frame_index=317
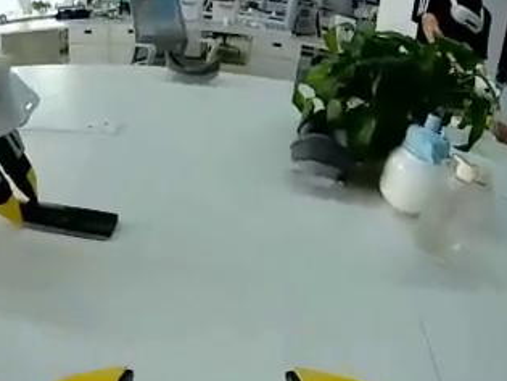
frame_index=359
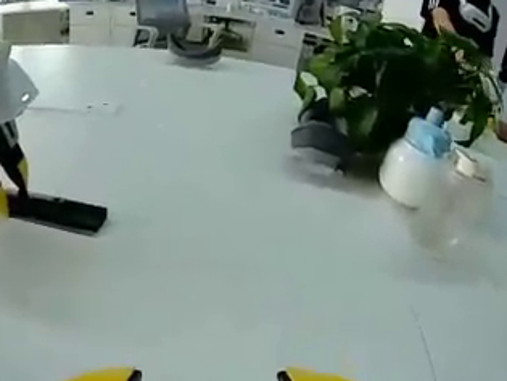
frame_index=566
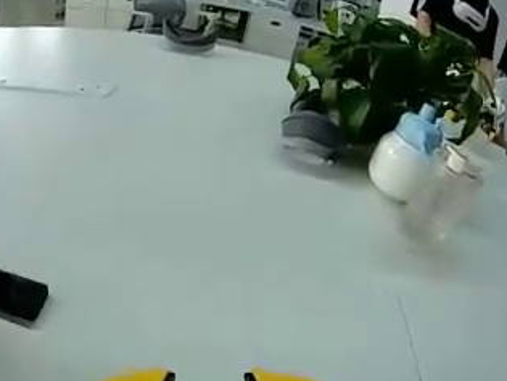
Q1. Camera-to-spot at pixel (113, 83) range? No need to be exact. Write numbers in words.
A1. six hundred forty-five millimetres

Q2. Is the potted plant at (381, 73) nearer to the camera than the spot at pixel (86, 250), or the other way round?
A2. the spot at pixel (86, 250)

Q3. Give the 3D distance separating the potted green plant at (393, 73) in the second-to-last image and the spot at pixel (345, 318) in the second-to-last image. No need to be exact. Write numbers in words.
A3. three hundred seventy-seven millimetres

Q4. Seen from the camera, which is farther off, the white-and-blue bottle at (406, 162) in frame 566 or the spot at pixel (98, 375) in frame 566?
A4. the white-and-blue bottle at (406, 162) in frame 566

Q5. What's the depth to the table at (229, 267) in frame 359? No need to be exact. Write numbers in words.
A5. three hundred fifty millimetres

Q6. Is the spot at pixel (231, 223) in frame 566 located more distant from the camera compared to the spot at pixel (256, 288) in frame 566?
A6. yes

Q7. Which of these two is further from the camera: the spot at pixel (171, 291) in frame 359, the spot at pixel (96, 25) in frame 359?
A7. the spot at pixel (96, 25) in frame 359

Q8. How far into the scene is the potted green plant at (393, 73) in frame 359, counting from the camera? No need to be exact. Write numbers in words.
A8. four hundred eighty-six millimetres

